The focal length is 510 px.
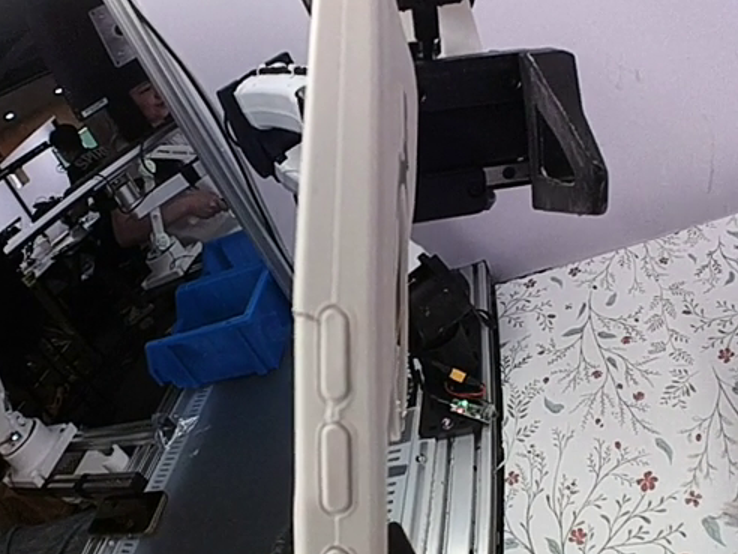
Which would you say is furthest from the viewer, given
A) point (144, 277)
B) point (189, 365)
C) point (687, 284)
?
point (144, 277)

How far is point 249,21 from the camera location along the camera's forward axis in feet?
1.975

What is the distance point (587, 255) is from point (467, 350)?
0.977 ft

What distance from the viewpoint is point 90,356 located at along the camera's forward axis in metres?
2.979

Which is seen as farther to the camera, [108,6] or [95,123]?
[95,123]

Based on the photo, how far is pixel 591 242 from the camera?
2.352 feet

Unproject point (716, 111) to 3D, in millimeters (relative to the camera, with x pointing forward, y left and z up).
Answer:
(570, -481, 226)

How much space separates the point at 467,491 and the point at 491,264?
0.393m

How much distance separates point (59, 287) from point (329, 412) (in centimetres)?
379.9

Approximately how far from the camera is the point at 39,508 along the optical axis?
0.769 m

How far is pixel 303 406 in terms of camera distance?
0.063m

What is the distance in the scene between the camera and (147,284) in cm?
129.7

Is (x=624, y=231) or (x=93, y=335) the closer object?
(x=624, y=231)

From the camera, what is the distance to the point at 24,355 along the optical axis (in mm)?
2473

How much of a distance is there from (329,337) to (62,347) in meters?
3.411

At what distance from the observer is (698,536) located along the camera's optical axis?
0.312 meters

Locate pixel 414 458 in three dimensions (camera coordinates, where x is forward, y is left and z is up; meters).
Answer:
(0.514, -0.050, -0.190)

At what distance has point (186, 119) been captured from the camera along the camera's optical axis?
67.2 centimetres

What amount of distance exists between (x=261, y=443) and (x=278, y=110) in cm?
42.3

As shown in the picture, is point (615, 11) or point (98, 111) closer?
point (615, 11)

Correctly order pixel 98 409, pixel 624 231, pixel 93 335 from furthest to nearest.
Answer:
pixel 93 335
pixel 98 409
pixel 624 231

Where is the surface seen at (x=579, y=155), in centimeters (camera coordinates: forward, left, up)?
(15.0, -6.7, 3.8)

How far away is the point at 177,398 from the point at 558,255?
2.182 feet
